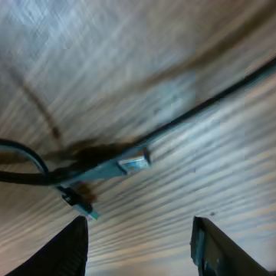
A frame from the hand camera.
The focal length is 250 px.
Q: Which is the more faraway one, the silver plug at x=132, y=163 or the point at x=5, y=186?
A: point at x=5, y=186
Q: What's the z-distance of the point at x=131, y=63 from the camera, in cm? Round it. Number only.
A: 8
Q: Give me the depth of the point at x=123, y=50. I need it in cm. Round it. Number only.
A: 8
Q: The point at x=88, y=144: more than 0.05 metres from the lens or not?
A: yes
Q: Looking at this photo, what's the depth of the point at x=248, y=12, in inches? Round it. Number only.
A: 3
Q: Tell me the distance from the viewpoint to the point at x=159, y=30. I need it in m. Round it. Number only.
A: 0.07
